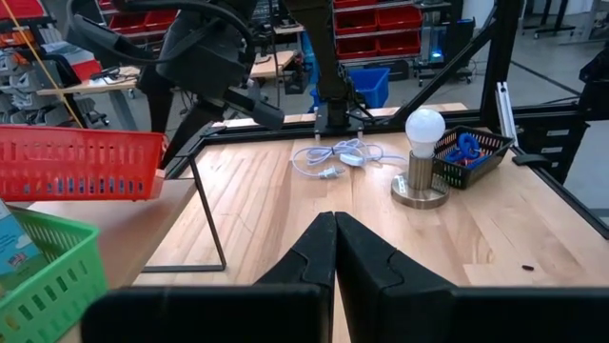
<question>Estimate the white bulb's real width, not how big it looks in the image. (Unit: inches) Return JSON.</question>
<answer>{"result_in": 2.1}</answer>
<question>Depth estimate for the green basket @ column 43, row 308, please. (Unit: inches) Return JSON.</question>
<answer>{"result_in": 7.6}</answer>
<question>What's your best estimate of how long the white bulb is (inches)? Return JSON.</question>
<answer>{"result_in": 3.1}</answer>
